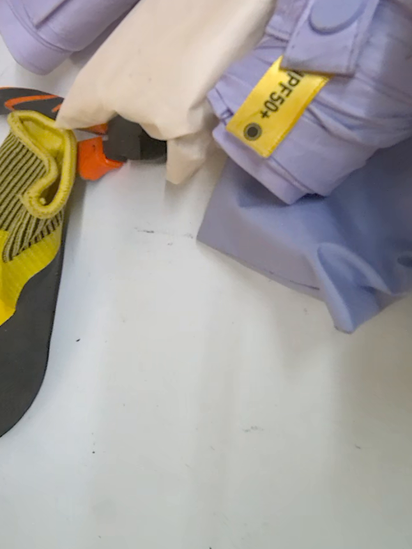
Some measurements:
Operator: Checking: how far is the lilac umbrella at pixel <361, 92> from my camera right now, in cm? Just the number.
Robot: 10.0
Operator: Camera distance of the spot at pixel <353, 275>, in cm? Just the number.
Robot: 12.4
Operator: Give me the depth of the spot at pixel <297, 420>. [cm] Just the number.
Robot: 17.2
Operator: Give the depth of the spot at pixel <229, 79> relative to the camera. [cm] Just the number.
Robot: 12.0
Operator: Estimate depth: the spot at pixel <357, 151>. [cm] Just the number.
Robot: 11.3
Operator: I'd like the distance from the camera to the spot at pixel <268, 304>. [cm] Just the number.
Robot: 17.5
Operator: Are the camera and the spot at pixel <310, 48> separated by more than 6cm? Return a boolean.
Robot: True
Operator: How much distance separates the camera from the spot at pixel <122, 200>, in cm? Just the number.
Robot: 21.4
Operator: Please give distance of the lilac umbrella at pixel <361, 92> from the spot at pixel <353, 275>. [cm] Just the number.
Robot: 5.1
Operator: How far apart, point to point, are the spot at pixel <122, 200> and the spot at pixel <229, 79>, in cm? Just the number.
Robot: 10.7
